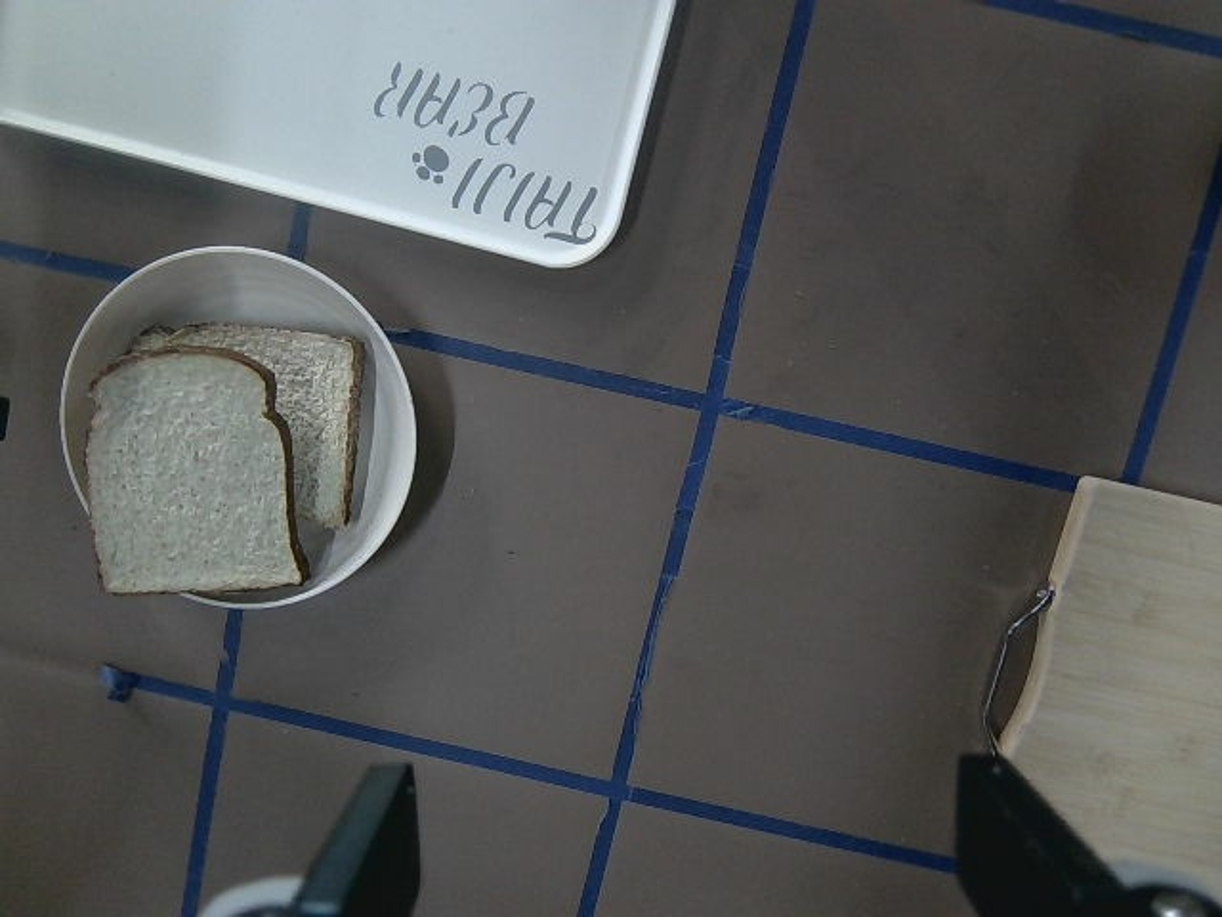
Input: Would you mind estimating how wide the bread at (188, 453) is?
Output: approximately 106 mm
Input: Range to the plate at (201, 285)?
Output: approximately 486 mm
